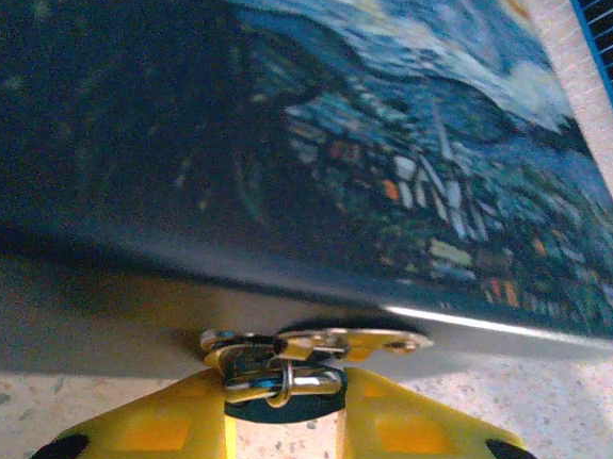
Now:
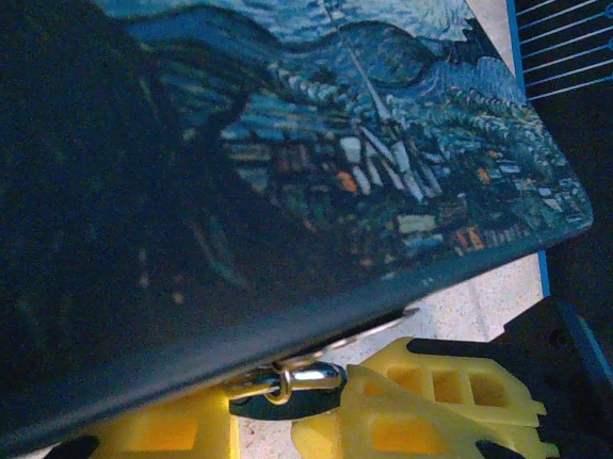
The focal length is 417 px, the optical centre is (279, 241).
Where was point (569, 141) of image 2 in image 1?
out of view
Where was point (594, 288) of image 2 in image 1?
out of view
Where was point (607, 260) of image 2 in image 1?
out of view
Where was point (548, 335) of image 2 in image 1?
out of view
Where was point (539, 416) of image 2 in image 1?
out of view
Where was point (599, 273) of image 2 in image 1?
out of view
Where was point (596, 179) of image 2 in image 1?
out of view
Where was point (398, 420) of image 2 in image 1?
moved
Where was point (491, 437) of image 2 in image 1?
on the gripper
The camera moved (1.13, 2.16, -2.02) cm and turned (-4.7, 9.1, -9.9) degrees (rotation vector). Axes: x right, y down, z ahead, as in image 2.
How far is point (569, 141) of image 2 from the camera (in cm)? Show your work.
In image 1: out of view, so can't triangulate
Depth ≈ 52.3 cm
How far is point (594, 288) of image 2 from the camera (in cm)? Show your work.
In image 1: out of view, so can't triangulate
Depth ≈ 53.3 cm
